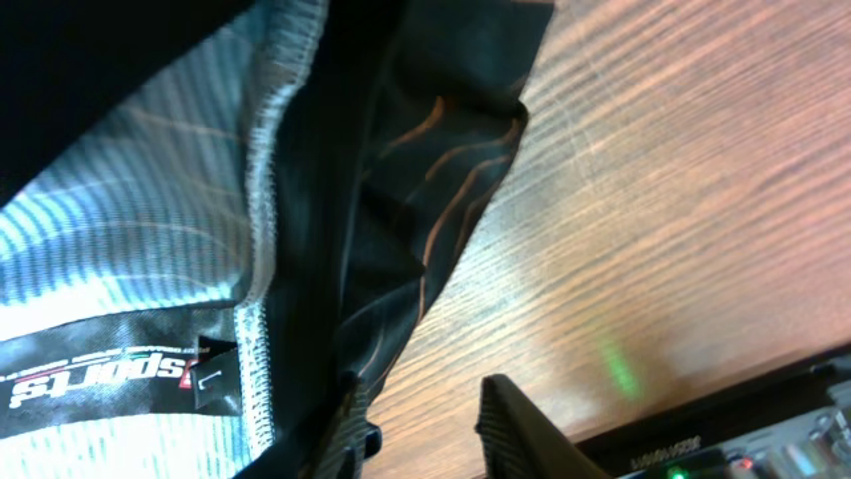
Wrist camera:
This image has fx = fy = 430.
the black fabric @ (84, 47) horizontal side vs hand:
left
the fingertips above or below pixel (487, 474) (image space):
above
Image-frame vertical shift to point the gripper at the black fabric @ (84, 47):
up
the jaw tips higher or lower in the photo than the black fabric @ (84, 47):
lower
